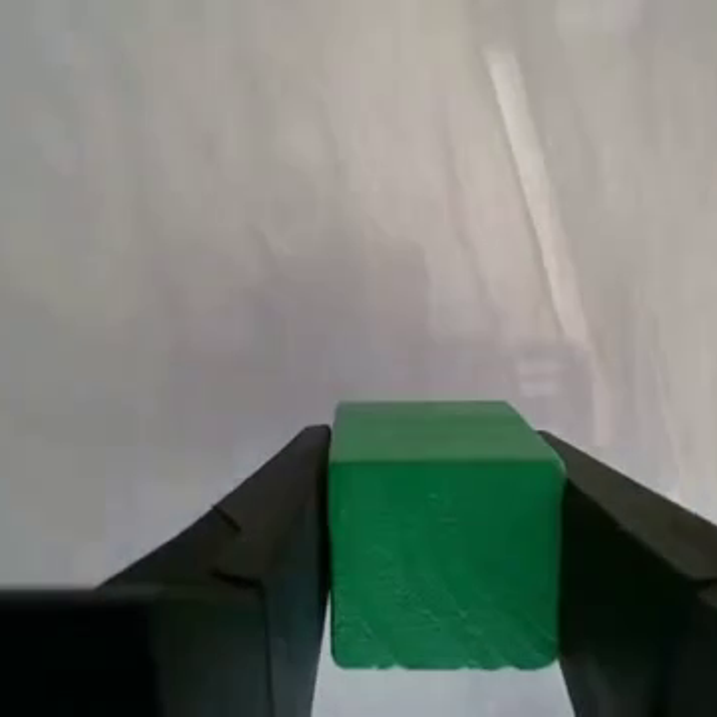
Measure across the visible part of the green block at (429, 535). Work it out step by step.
Actual span ≈ 2.9 cm
Edge pixels: (329, 535), (560, 535)
Apparent span = 560 − 329 = 231 px
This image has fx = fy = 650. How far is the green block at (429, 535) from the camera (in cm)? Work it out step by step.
Depth = focal length × actual span ÷ apparent span = 650 × 2.9 ÷ 231 = 8.2 cm
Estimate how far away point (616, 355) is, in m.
0.15
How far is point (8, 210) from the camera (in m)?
0.15
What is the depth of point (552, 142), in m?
0.15
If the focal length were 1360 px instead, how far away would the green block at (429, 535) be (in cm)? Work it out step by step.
Depth = focal length × actual span ÷ apparent span = 1360 × 2.9 ÷ 231 = 17.1 cm
